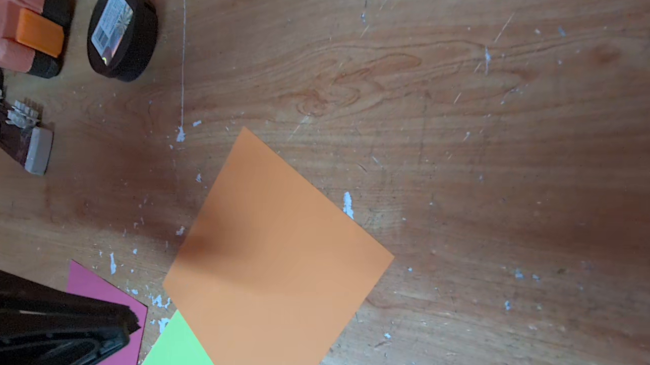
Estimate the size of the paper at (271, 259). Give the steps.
Real size: about 14.3 cm
Edges: (207, 351), (319, 191)
Size in pixels = sqrt((319 - 207)^2 + (351 - 191)^2) = 195 px
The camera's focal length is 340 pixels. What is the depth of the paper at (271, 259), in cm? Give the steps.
Depth = focal length * real size / size in pixels = 340 * 14.3 / 195 = 24.9 cm
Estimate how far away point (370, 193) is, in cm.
19.8
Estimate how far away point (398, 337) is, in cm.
18.5
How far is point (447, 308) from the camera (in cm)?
17.3
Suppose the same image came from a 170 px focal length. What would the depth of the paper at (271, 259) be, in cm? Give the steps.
Depth = focal length * real size / size in pixels = 170 * 14.3 / 195 = 12.5 cm
